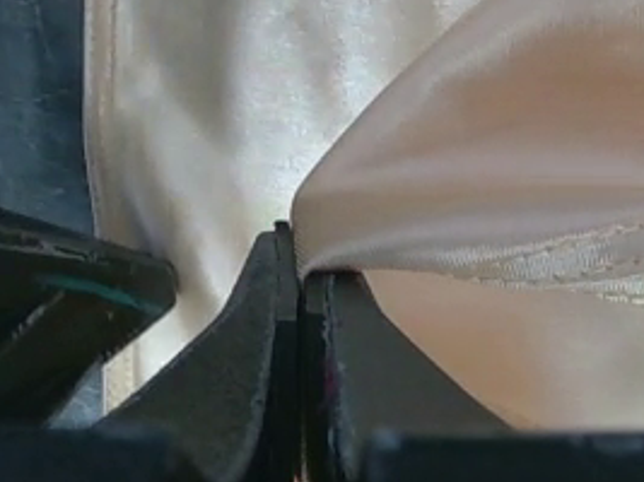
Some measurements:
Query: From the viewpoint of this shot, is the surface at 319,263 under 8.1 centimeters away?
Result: no
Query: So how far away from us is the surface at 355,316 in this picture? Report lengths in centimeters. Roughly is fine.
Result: 11 centimeters
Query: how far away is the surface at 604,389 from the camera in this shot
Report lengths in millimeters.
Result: 206 millimeters
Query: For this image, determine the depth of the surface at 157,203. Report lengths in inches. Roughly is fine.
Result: 9 inches
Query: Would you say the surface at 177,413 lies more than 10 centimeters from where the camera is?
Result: no
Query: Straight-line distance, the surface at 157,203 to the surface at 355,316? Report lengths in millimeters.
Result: 126 millimeters
